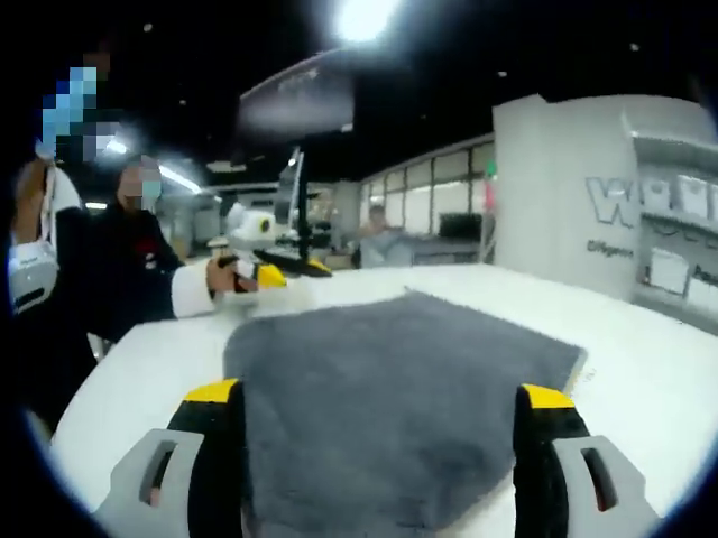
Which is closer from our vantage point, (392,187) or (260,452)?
(260,452)

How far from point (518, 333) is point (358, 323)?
0.759ft

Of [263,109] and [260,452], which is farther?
[263,109]

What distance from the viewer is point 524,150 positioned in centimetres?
199.0

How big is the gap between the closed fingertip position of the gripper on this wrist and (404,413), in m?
0.054

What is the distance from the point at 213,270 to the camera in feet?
1.173

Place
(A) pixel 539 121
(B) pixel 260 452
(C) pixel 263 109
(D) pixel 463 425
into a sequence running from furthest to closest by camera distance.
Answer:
(A) pixel 539 121 > (C) pixel 263 109 > (D) pixel 463 425 > (B) pixel 260 452

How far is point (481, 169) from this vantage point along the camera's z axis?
333.8 cm

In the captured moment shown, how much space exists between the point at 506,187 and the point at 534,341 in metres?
2.647

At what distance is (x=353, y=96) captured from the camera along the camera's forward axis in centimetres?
52.0

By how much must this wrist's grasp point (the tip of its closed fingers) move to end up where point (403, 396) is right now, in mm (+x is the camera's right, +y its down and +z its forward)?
(12, 40, 50)

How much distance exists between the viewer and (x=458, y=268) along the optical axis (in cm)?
91.6

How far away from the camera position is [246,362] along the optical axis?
0.693ft

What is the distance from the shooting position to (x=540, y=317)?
378 millimetres

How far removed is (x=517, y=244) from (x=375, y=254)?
1646 millimetres

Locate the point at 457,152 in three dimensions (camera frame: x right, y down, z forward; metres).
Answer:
(1.507, -2.298, 3.722)

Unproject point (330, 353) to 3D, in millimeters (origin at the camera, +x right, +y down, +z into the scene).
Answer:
(-47, 80, 244)

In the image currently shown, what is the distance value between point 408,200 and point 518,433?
5434 mm

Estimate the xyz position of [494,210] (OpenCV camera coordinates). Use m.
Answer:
(1.375, -0.793, 2.415)

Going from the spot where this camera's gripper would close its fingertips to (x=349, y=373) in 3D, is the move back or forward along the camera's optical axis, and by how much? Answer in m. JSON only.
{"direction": "forward", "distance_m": 0.081}

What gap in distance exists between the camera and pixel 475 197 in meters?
3.574

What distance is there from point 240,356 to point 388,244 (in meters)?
2.387

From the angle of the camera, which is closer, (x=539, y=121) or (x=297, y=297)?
(x=297, y=297)

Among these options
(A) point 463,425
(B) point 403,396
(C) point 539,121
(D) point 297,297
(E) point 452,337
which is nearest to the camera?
(A) point 463,425

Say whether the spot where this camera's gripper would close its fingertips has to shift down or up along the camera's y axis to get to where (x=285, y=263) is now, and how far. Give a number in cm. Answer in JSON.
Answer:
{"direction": "up", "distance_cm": 8.1}

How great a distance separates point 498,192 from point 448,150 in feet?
6.480

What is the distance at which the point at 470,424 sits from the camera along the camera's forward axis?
140 millimetres
